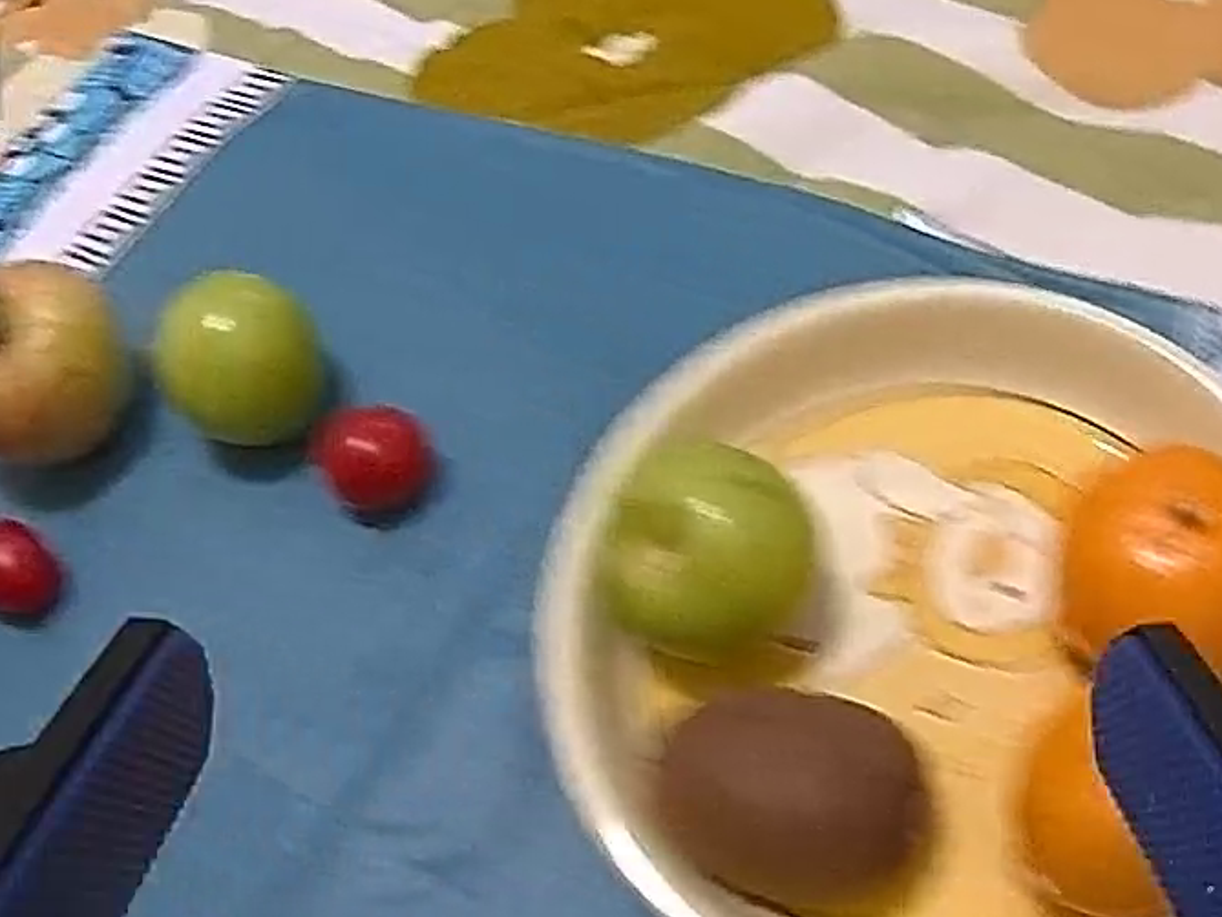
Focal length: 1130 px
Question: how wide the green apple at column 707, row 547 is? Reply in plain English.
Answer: It measures about 5.2 centimeters.

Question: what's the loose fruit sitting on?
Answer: a blue cloth

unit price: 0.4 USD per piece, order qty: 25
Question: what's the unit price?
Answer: 0.4 USD per piece

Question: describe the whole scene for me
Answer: A round cream dish with a yellow patterned inside holds a green apple, a brown oval fruit that looks like a kiwi, and two orange fruits. To its left on a blue cloth are a yellowish apple, a green apple and two small red round items. Two dark blue gripper fingers show at the bottom, and a patterned cloth lies at the top.

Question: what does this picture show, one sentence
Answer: A gripper's view of assorted fruit, some in a round cream dish and some loose on a blue cloth.

